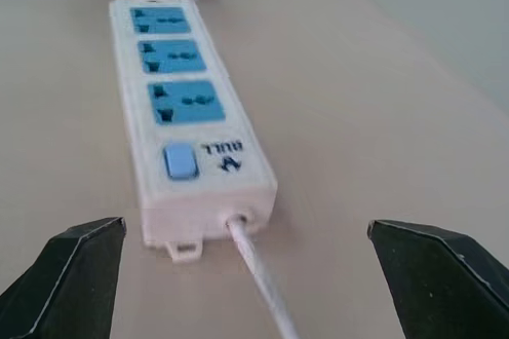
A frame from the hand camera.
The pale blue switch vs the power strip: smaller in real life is the pale blue switch.
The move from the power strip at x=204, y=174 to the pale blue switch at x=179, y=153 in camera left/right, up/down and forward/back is 1.1 centimeters to the left, 0.9 centimeters up and 0.3 centimeters forward.
